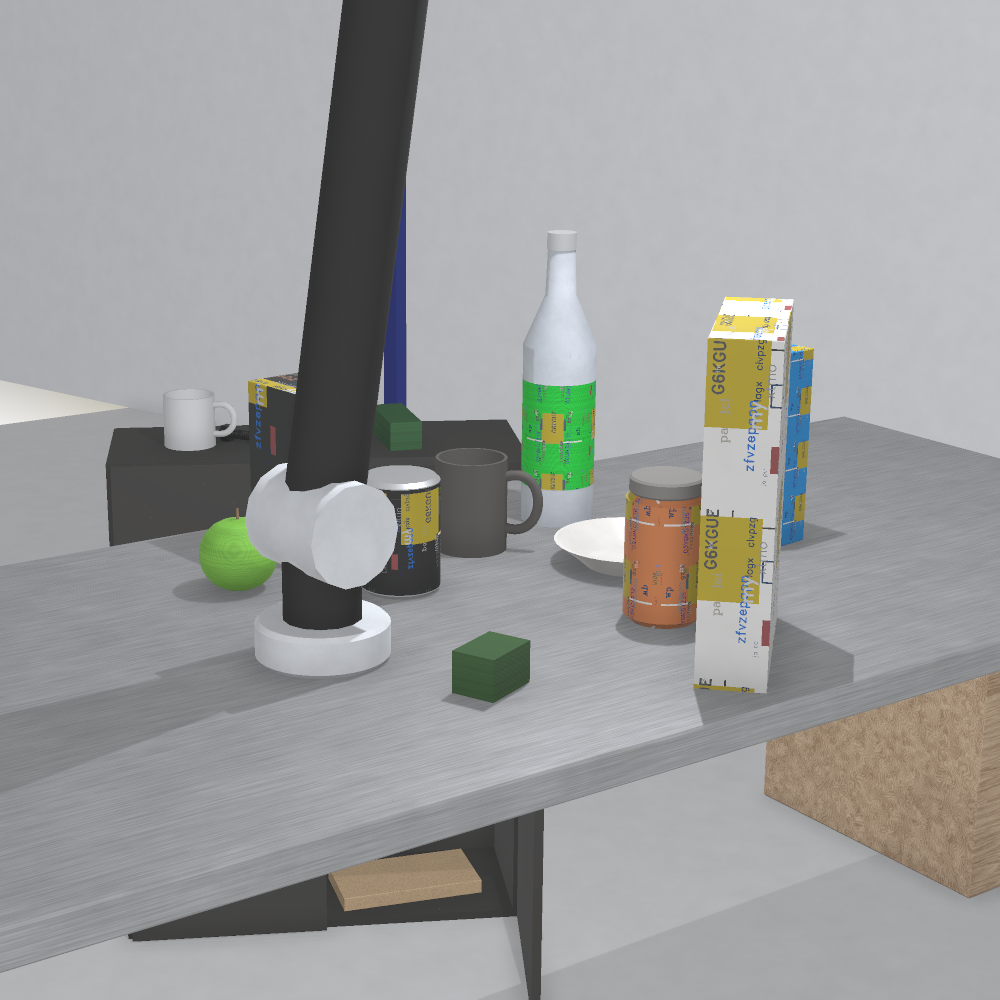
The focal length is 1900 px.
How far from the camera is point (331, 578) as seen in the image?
5.014 feet

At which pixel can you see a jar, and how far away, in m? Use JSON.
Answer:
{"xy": [662, 546], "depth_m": 1.648}

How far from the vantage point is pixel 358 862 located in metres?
1.296

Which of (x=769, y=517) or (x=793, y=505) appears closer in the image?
(x=769, y=517)

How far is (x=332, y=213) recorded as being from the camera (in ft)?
4.924

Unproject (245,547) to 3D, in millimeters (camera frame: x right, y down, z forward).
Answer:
(-231, 43, 1728)

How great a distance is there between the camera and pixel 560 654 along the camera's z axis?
1610mm

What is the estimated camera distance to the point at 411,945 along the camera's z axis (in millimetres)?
3027

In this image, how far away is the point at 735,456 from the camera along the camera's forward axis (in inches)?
58.23

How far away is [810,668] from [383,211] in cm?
51.6

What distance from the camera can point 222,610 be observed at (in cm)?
171.0

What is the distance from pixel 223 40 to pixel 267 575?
14.839 ft

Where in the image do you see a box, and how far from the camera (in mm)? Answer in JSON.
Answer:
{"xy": [742, 493], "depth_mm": 1486}

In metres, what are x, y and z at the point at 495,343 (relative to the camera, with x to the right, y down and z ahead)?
(-0.013, -0.458, 5.564)

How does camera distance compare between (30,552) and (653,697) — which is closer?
(653,697)

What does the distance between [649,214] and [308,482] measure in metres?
3.737

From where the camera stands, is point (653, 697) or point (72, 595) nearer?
point (653, 697)

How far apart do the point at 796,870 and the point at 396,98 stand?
2127mm

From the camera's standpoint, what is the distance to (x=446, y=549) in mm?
1873
